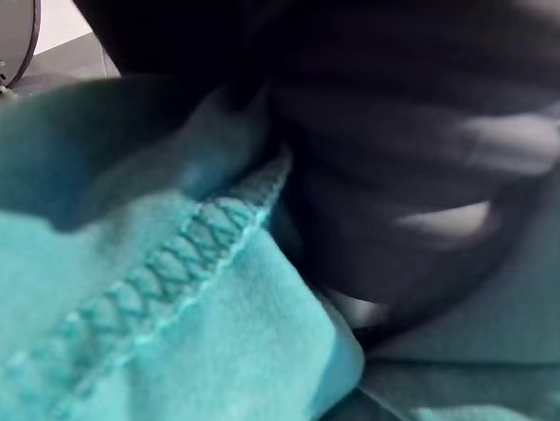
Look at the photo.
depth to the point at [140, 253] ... 69 mm
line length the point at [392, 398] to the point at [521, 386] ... 35 mm
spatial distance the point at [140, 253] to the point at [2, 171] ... 38 mm
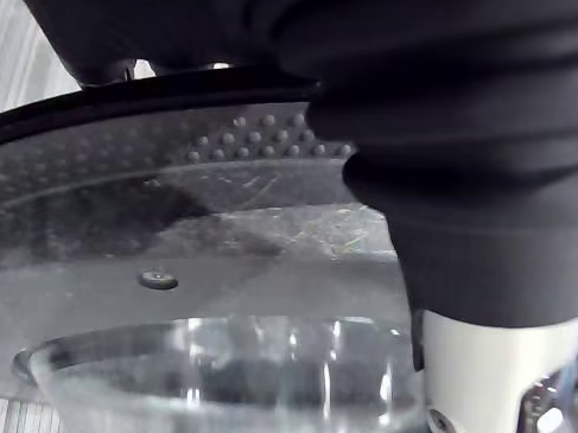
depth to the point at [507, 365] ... 80 mm
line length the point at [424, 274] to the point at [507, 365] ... 29 mm
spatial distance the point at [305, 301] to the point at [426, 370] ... 47 mm
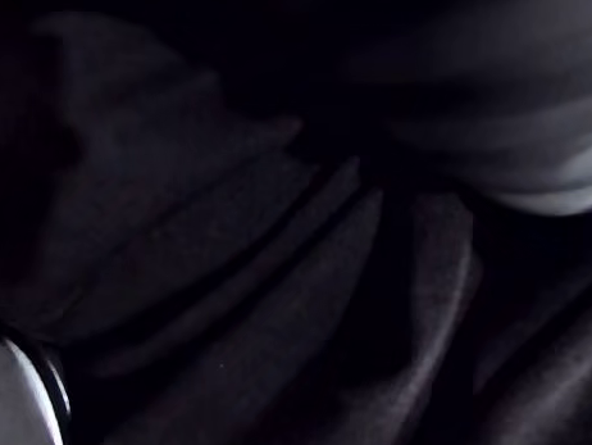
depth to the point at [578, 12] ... 68 mm
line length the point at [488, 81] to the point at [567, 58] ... 25 mm
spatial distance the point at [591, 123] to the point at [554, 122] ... 6 mm
